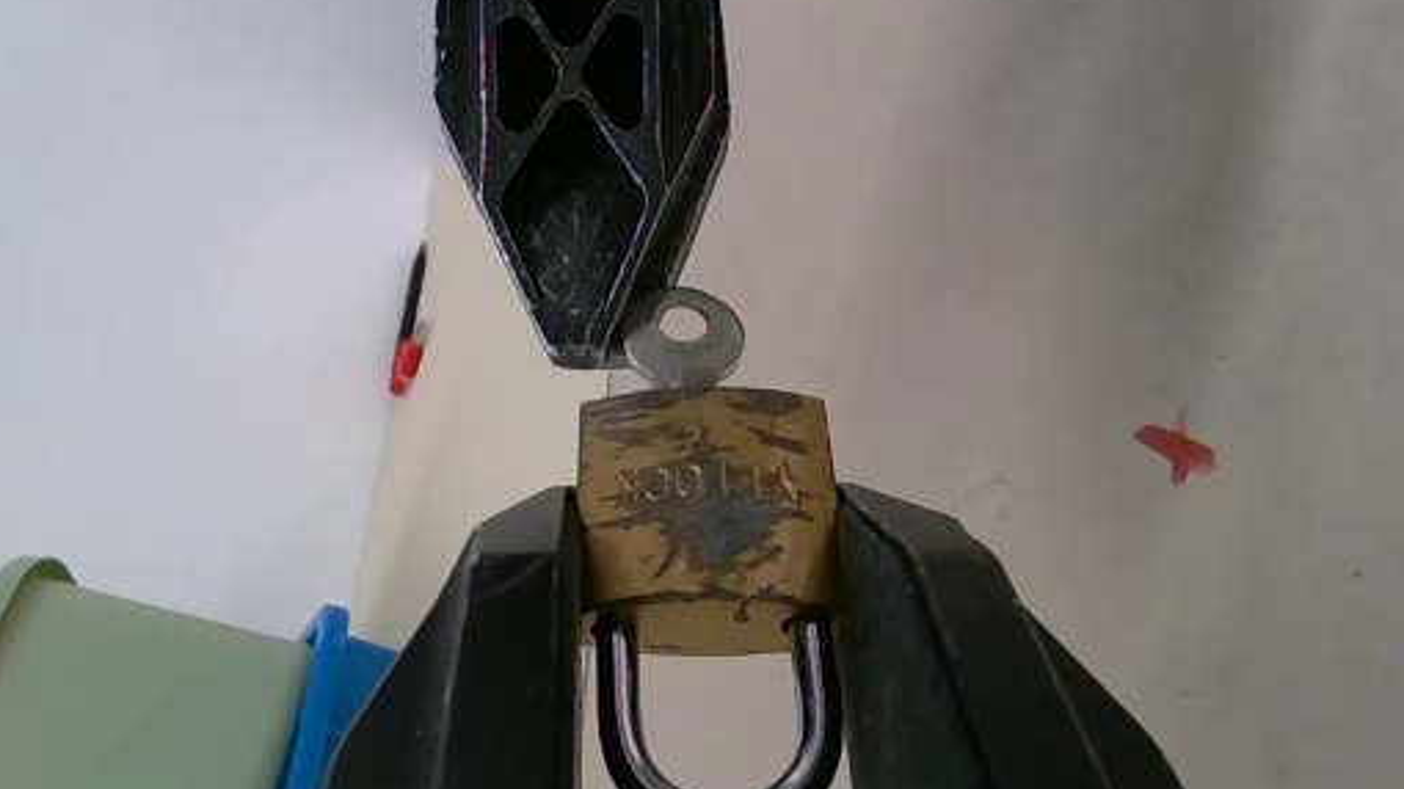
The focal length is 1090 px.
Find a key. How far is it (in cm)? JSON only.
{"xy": [690, 343], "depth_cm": 10.5}
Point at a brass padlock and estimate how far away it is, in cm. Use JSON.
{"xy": [704, 522], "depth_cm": 9.1}
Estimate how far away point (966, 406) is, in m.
0.209
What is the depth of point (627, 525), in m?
0.093
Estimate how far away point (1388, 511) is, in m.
0.129
